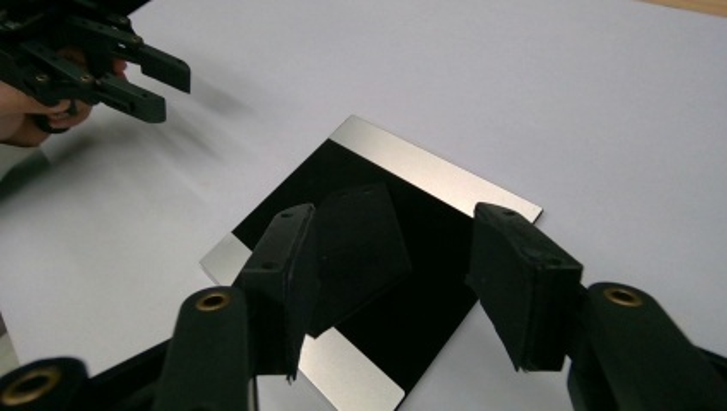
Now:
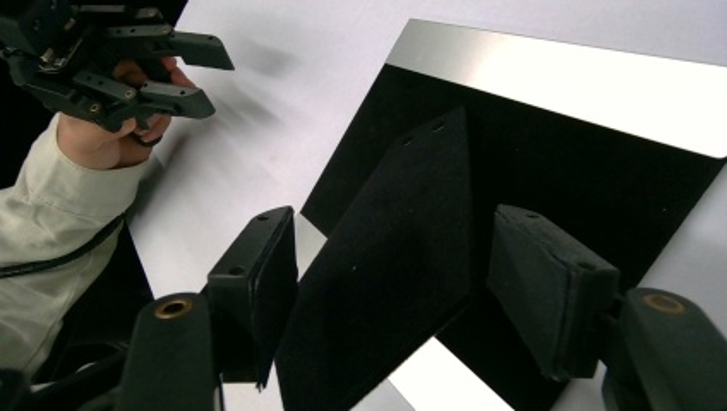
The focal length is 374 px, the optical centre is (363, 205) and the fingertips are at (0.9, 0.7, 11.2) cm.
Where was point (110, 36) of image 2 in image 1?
[73, 23]
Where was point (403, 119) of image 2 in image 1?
[337, 180]
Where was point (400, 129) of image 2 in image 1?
[335, 186]
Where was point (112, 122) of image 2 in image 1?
[52, 96]
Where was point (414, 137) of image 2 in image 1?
[348, 194]
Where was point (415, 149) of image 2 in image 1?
[351, 202]
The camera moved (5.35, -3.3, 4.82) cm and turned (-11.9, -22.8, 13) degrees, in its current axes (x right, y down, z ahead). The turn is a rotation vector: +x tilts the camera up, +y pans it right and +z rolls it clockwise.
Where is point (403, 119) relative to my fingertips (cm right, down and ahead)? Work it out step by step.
Match in image 1: (337, 180)
Lens distortion: small
Without the rotation = (337, 180) rotated by (11.9, 22.8, -13) degrees = (476, 85)
Disparity in x = 476 - 403 = 73 px
Pixels from centre = 476 - 363 = 113 px
Depth = (focal length * move right - pixels from centre * move ahead) / disparity = (374 * 5.35 - 113 * 4.82) / 73 = (2000.9 - 544.66) / 73 = 1456.24 / 73 = 19.9 cm
Right of the camera = (x - centre x) * depth / focal length = (403 - 363) * 19.9 / 374 = 2.1 cm
Down from the camera = (y - centre y) * depth / focal length = (119 - 205) * 19.9 / 374 = -4.6 cm
From the fingertips = (right, down, depth) - fingertips = (2.1, -4.6, 19.9) - (0.9, 0.7, 11.2) = (1.2, -5.3, 8.7) cm
Between the fingers? no
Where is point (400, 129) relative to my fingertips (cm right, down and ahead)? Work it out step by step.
Match in image 1: (335, 186)
Lens distortion: small
Without the rotation = (335, 186) rotated by (11.9, 22.8, -13) degrees = (476, 92)
Disparity in x = 476 - 400 = 76 px
Pixels from centre = 476 - 363 = 113 px
Depth = (focal length * move right - pixels from centre * move ahead) / disparity = (374 * 5.35 - 113 * 4.82) / 76 = (2000.9 - 544.66) / 76 = 1456.24 / 76 = 19.2 cm
Right of the camera = (x - centre x) * depth / focal length = (400 - 363) * 19.2 / 374 = 1.9 cm
Down from the camera = (y - centre y) * depth / focal length = (129 - 205) * 19.2 / 374 = -3.9 cm
From the fingertips = (right, down, depth) - fingertips = (1.9, -3.9, 19.2) - (0.9, 0.7, 11.2) = (1.0, -4.6, 8.0) cm
Between the fingers? no
